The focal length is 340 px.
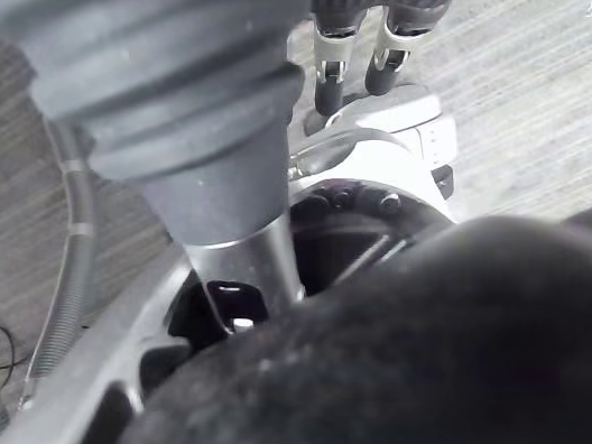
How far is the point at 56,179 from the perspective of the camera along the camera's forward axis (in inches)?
23.08

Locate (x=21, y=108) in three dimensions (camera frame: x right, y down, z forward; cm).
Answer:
(-48.5, -20.2, 57.1)

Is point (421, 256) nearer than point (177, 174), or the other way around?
point (177, 174)

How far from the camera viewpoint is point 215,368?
2.58 inches

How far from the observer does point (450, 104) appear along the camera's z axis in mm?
556

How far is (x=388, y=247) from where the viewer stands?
15.0cm

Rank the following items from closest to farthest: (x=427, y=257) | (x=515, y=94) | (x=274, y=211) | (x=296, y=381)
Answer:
1. (x=296, y=381)
2. (x=274, y=211)
3. (x=427, y=257)
4. (x=515, y=94)

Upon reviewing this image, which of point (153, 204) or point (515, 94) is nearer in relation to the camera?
point (153, 204)

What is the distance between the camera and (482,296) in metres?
0.057

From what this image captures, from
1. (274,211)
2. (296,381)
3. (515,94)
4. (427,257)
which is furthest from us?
(515,94)

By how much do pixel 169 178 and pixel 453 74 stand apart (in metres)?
0.591

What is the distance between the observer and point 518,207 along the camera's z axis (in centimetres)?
58.1

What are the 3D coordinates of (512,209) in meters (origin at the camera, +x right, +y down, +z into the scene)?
(0.346, -0.019, 0.582)

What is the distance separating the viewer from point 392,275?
0.097 meters

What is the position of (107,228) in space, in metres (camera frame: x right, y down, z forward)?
(-0.346, 0.011, 0.594)

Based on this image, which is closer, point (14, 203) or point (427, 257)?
point (427, 257)

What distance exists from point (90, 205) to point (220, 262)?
627mm

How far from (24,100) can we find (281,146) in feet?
2.353

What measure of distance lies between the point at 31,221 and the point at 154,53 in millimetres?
729

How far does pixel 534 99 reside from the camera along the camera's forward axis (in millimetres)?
554

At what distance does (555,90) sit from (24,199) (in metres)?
0.904

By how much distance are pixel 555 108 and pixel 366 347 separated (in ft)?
2.151

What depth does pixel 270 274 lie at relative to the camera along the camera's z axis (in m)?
0.078
